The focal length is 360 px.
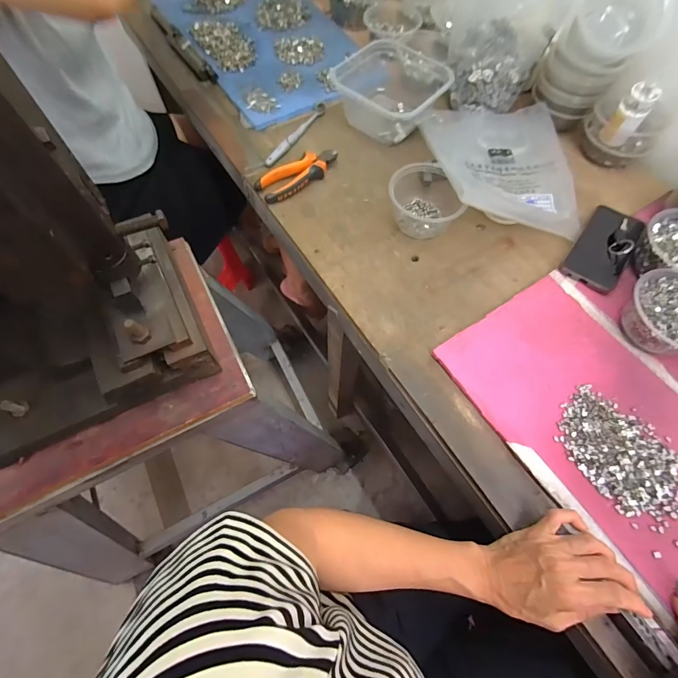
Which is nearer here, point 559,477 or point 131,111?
point 559,477

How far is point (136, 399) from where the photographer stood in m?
0.463

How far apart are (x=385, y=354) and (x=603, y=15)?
609mm

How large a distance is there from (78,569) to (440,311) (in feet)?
2.692

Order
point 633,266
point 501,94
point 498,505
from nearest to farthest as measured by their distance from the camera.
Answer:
1. point 498,505
2. point 633,266
3. point 501,94

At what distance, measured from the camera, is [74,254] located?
31.6 centimetres

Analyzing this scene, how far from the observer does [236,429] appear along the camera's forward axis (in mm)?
582

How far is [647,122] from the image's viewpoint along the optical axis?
0.604m

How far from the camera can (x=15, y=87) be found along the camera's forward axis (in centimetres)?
26.0

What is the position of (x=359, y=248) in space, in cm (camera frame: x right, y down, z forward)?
(3.1, -13.7, 55.1)

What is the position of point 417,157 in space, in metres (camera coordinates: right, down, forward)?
(0.135, -0.312, 0.623)

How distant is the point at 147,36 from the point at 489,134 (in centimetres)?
72.7

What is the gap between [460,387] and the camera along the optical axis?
45.8 centimetres

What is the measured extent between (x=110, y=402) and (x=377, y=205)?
47.2cm

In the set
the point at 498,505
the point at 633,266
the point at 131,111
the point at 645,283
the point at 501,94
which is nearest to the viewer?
the point at 498,505

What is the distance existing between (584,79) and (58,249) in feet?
2.557

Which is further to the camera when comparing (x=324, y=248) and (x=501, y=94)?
(x=501, y=94)

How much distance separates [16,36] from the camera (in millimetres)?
494

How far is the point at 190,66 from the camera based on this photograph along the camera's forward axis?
2.313ft

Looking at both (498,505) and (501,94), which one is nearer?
(498,505)

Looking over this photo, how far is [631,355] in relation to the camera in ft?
1.543

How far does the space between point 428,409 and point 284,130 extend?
1.817 ft

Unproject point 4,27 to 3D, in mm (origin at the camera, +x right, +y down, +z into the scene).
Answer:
(-442, -412, 479)
